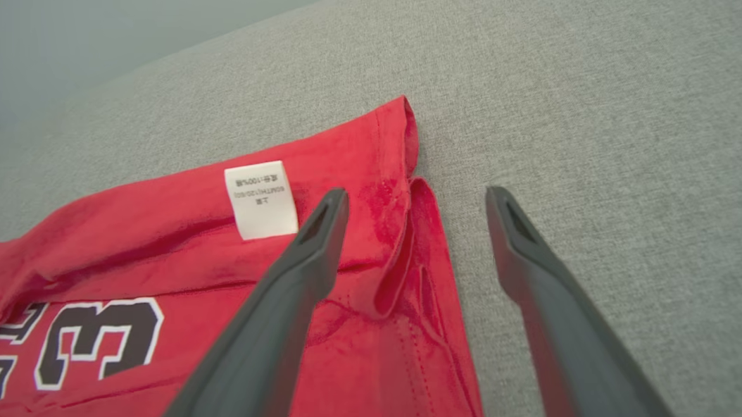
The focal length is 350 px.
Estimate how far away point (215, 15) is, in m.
0.651
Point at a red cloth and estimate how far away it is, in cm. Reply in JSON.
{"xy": [139, 246], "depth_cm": 16.8}
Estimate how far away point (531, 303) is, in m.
0.073
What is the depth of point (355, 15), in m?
0.294
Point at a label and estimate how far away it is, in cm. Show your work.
Position in the image: (258, 187)
Opposite edges: (232, 206), (291, 195)
Apparent size = sqrt((291 - 232)**2 + (206 - 195)**2) = 60 px
True size ~ 2.6 cm
Distance = focal length * true size / apparent size = 350 * 2.6 / 60 = 15.2 cm
